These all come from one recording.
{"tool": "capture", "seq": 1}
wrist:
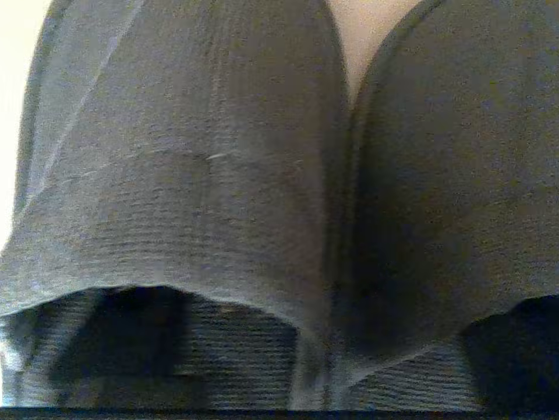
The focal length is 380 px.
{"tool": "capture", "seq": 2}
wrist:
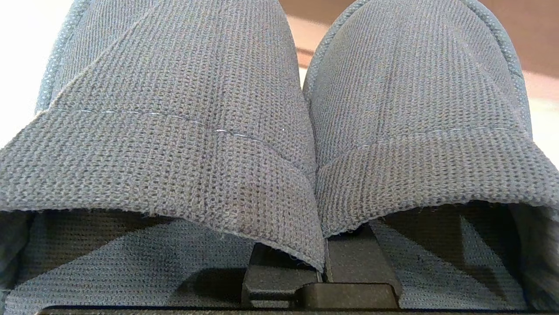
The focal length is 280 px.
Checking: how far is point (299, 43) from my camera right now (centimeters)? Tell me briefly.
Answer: Close to 60.1 centimeters.
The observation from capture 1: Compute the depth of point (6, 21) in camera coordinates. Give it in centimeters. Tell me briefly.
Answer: Looks like 13.6 centimeters.
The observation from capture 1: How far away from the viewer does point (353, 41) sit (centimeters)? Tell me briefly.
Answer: Approximately 13.2 centimeters.
